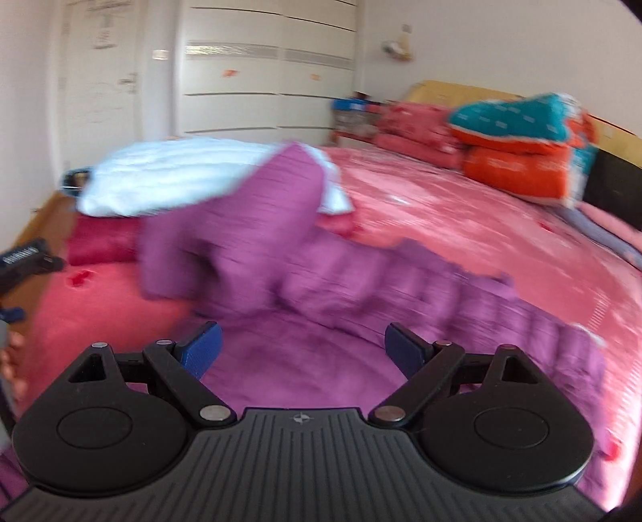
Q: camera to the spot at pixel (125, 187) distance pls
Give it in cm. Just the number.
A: 38.0
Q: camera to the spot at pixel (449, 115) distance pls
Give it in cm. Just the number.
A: 129.5
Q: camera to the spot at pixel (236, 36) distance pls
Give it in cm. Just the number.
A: 171.6
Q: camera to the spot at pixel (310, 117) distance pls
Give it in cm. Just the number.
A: 229.8
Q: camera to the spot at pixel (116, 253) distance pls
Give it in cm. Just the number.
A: 38.7
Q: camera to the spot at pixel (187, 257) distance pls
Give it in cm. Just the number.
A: 33.6
